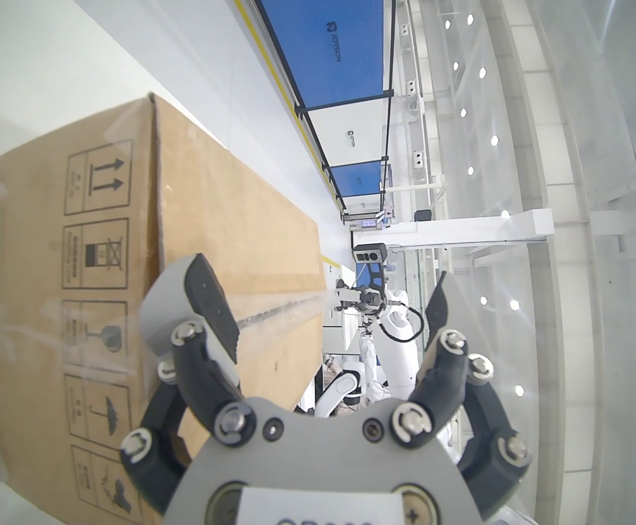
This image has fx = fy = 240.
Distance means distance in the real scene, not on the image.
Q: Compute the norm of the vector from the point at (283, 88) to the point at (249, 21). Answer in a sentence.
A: I get 2.3 ft.
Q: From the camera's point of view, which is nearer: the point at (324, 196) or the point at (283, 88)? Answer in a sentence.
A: The point at (283, 88) is closest.
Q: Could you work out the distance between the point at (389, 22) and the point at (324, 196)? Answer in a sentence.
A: It comes to 8.4 ft.
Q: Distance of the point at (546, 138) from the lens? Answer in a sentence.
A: I'd estimate 12.9 ft.
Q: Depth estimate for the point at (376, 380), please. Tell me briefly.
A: Roughly 5.6 ft.
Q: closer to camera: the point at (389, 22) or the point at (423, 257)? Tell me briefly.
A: The point at (389, 22), by the look of it.
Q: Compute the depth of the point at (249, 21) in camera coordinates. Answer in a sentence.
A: Its depth is about 5.6 ft.
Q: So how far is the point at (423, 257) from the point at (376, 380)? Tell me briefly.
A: About 18.4 ft, straight-line.
